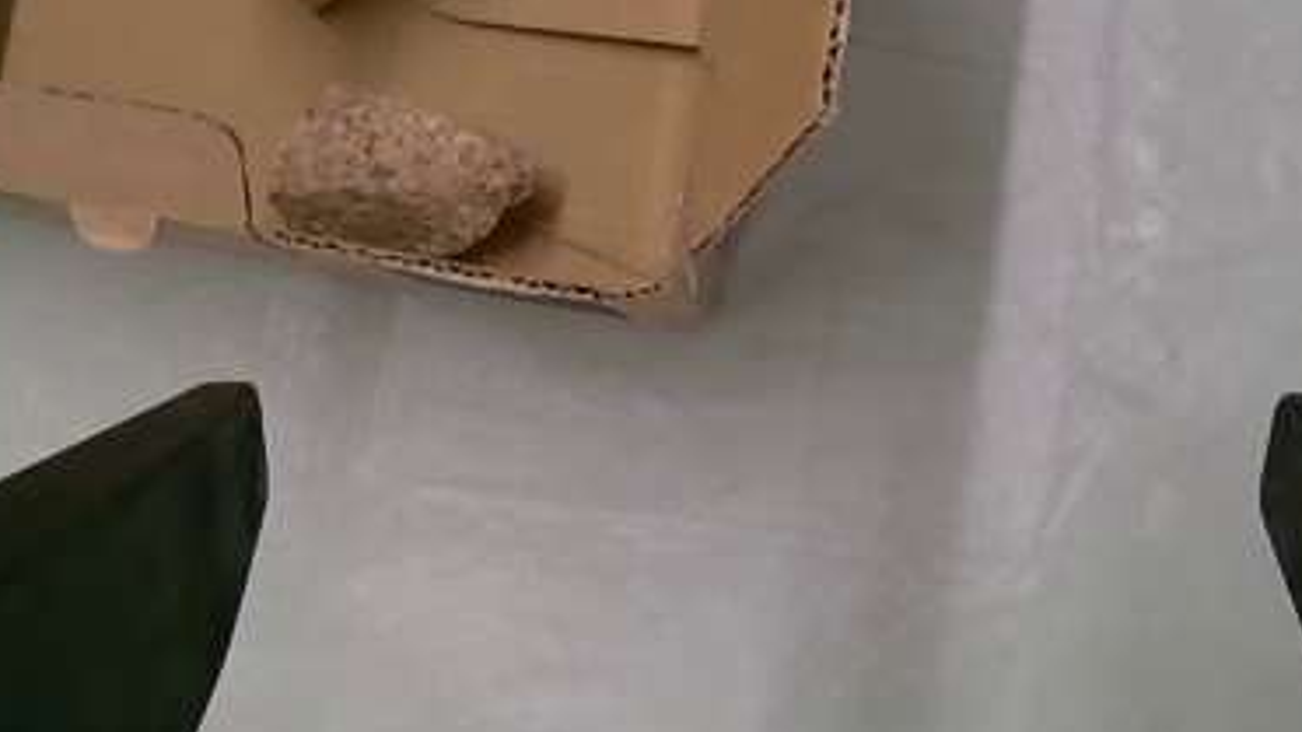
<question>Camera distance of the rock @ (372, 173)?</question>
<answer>35.4 centimetres</answer>
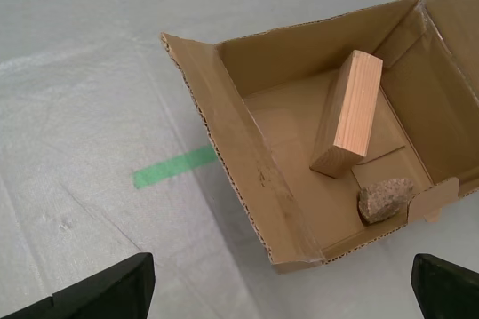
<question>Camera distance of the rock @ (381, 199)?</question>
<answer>38.4 centimetres</answer>
